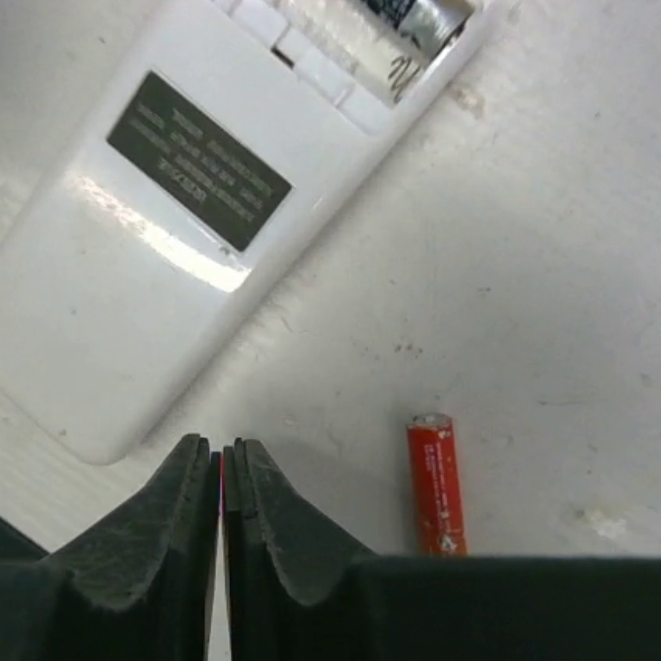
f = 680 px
Question: What's the end-to-end length of the small black sticker near (166, 137)? A rough figure will do. Spell it out.
Answer: Four centimetres

Question: Checking: how far is the small black sticker near (166, 137) from my camera right now? A rough figure will do. Spell it out.
Answer: Fourteen centimetres

